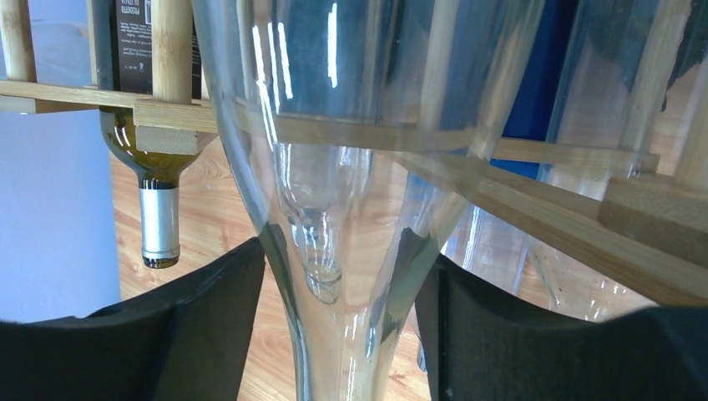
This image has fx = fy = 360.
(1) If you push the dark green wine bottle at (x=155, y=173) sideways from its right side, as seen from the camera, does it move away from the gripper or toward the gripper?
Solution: away from the gripper
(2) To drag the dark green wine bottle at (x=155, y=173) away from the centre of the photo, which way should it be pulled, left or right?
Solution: left
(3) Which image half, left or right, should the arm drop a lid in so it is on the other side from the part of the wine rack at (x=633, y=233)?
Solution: left
